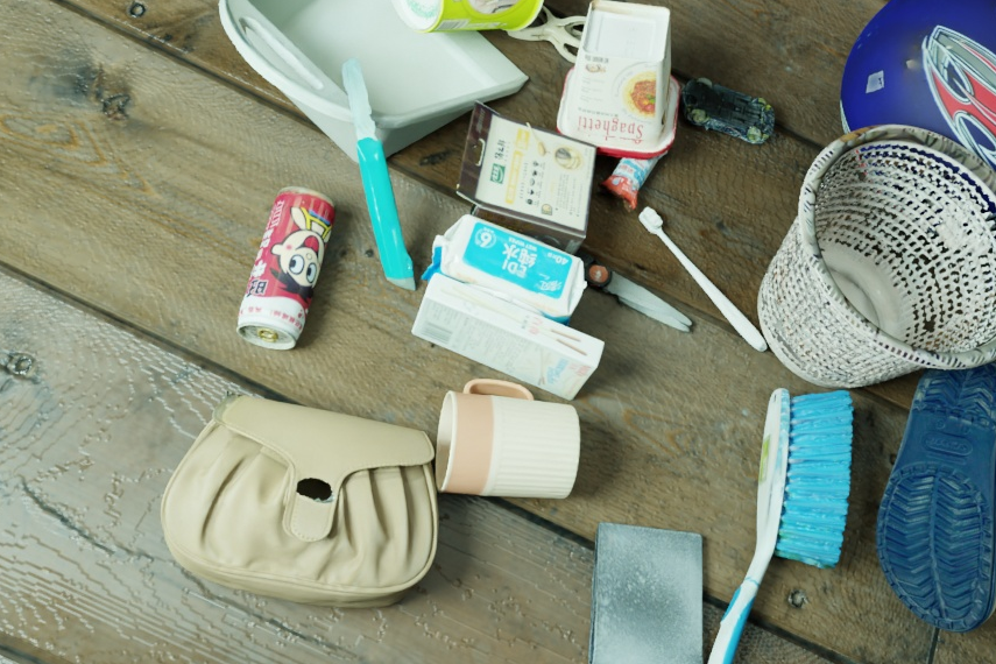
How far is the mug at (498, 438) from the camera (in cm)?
89.6
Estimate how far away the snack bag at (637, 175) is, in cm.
106.6
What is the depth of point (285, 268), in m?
0.89
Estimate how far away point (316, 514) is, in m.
0.77
